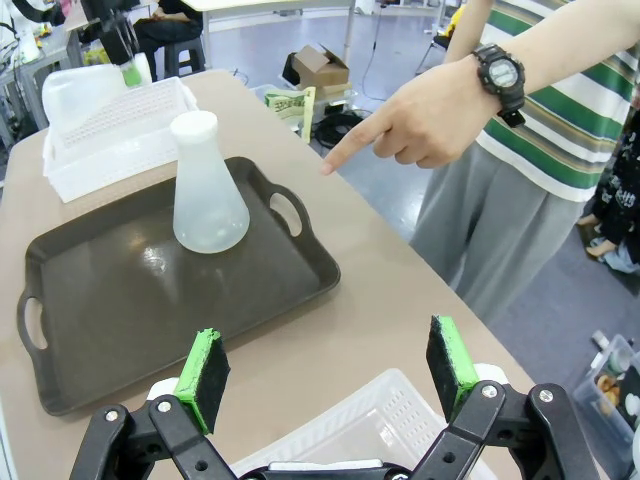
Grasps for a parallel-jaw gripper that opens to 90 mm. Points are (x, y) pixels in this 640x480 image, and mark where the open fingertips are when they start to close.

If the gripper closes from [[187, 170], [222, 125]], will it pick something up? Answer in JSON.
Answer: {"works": true}

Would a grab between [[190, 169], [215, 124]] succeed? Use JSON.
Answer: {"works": true}

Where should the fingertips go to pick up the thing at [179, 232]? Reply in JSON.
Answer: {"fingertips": [[175, 167], [223, 128]]}

